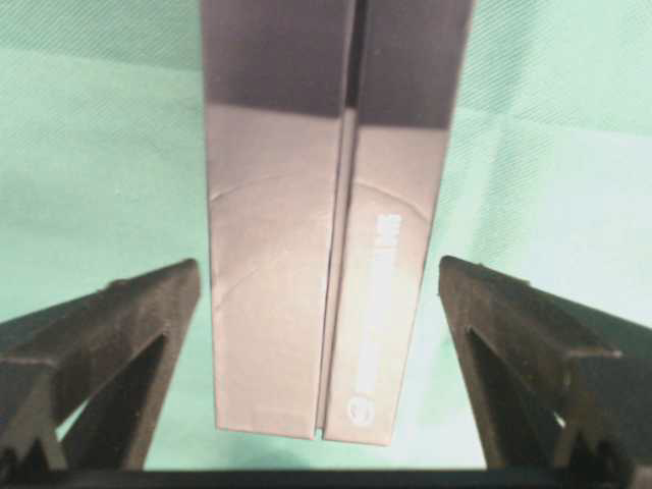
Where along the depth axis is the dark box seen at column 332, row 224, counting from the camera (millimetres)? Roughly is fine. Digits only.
161
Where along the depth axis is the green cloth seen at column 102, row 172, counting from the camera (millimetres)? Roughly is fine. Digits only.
249
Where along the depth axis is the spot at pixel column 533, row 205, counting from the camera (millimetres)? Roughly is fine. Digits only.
250
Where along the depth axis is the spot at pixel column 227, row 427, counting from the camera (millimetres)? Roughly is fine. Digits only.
200
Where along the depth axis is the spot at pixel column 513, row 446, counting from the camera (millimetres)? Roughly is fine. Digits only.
118
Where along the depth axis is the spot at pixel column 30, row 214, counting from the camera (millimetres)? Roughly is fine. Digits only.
261
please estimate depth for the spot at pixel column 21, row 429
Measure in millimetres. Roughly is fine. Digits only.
84
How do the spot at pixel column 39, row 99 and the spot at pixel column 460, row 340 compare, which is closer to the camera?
spot at pixel column 460, row 340
